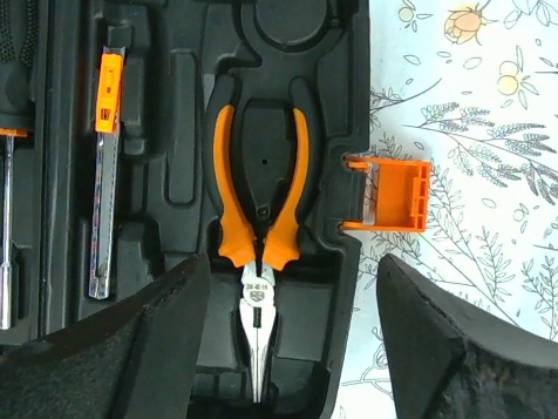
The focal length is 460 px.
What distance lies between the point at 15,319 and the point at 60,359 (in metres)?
0.21

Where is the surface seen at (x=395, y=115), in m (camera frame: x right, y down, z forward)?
(0.061, -0.049, 0.238)

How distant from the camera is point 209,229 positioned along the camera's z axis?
0.24m

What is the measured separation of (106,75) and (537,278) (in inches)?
9.51

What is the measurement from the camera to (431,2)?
232 mm

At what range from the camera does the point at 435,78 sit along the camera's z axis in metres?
0.23

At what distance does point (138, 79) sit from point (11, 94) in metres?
0.07

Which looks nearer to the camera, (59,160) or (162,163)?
(59,160)

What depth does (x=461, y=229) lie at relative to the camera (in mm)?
238

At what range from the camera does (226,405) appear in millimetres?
240

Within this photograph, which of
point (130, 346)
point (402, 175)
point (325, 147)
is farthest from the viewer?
point (402, 175)

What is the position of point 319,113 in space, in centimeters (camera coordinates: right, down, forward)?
(1.9, -4.5, 21.4)

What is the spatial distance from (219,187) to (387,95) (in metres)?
0.10

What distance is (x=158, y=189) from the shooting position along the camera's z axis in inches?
9.63

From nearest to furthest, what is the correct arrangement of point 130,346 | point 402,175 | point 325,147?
1. point 130,346
2. point 325,147
3. point 402,175

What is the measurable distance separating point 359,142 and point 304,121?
1.09 inches

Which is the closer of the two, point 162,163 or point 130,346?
point 130,346

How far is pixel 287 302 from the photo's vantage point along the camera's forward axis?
0.731ft

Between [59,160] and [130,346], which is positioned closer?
[130,346]

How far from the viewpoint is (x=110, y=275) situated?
0.758 feet

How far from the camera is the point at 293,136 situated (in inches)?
8.83

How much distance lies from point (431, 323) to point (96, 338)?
0.06 metres

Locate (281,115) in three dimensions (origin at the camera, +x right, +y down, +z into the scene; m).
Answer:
(0.002, -0.046, 0.223)
